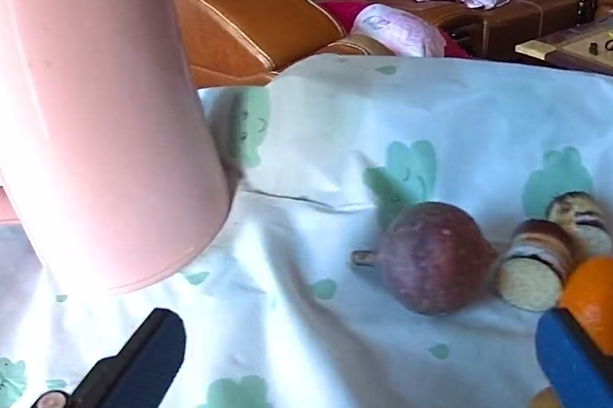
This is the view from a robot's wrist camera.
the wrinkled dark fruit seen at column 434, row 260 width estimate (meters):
0.047
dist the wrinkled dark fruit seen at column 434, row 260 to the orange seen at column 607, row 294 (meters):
0.074
